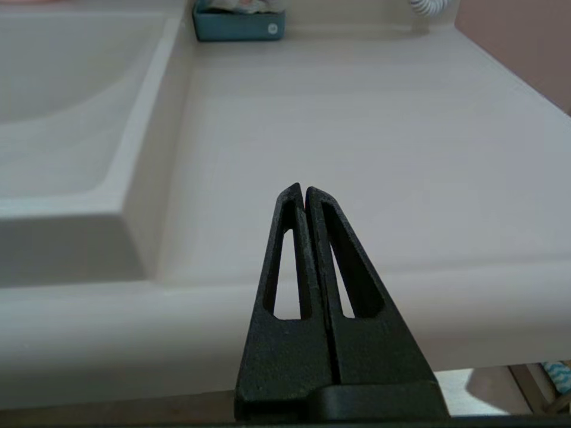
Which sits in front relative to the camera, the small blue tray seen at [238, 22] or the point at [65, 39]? The point at [65, 39], I think.
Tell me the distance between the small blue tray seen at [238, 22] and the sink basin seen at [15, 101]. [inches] They're about 11.0 inches apart.
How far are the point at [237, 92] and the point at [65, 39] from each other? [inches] Straight line: 8.0 inches.
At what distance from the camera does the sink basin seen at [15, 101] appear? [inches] It's roughly 17.2 inches from the lens.
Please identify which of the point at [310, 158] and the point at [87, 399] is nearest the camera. The nearer one is the point at [87, 399].
